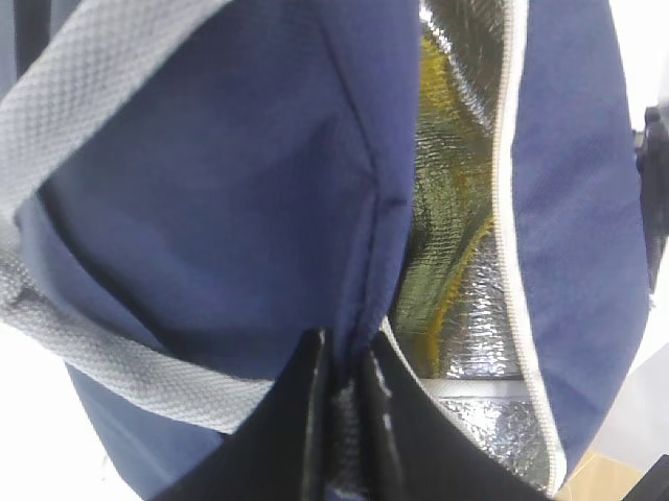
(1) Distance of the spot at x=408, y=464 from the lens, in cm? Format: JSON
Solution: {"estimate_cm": 6.8}
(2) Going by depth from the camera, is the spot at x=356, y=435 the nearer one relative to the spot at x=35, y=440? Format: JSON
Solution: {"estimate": true}
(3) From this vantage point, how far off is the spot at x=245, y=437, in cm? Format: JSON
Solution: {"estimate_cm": 7.5}
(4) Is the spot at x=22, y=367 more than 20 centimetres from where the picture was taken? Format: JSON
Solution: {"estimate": true}
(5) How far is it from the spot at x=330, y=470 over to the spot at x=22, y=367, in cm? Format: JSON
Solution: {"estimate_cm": 22.0}
